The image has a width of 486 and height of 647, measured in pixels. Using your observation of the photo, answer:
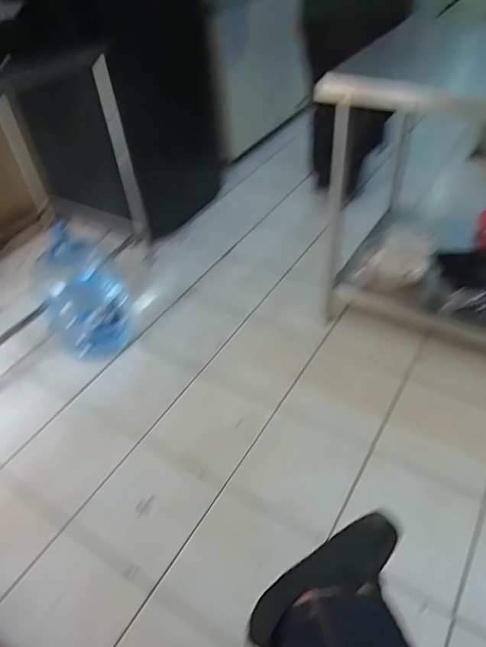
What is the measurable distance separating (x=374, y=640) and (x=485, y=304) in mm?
1028

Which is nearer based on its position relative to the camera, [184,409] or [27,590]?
[27,590]

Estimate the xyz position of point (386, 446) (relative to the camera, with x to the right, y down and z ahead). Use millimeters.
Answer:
(391, 337, 1264)

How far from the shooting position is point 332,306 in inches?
62.63

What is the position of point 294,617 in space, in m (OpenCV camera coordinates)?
(0.058, 0.332, 0.523)

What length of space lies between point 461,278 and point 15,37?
1420mm

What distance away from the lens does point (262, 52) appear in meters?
2.052

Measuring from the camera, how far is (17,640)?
0.983 metres

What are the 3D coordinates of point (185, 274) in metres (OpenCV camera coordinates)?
(-0.225, -0.193, 1.810)

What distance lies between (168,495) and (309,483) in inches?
14.49

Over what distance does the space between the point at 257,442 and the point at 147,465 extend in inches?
12.06

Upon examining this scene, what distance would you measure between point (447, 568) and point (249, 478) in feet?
1.631

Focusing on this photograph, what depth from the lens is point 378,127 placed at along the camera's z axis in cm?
188.1

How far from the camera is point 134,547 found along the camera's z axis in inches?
44.29

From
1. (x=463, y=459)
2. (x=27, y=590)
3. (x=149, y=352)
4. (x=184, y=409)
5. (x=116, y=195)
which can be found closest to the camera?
(x=27, y=590)

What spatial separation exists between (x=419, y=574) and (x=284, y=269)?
3.520 ft

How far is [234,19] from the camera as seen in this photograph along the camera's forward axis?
1.872 meters

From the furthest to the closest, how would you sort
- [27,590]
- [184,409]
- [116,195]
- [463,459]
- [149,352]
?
[116,195], [149,352], [184,409], [463,459], [27,590]

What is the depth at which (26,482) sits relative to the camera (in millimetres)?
1242

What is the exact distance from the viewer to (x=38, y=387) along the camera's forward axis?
1447mm

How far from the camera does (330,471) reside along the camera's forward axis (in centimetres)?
120.7

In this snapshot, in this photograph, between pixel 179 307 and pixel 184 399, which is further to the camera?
pixel 179 307

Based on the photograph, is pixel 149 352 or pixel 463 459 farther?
pixel 149 352
